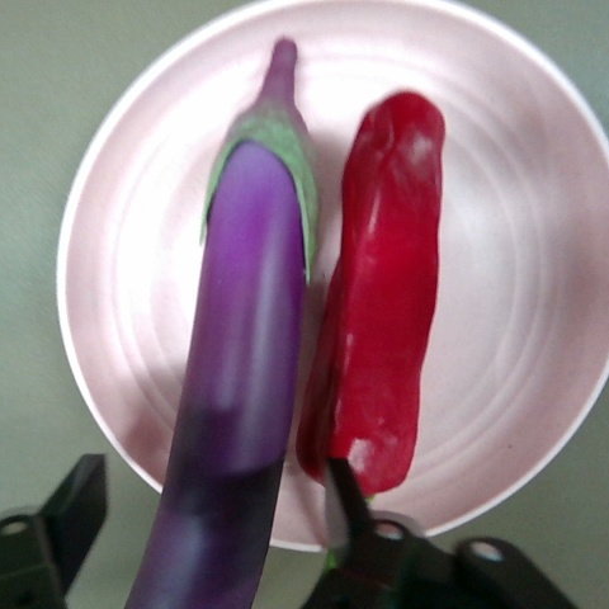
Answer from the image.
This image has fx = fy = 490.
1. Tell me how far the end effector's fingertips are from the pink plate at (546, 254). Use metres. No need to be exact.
0.15 meters
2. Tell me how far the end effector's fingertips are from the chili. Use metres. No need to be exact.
0.08 meters
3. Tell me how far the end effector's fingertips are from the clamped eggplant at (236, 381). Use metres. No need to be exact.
0.05 meters
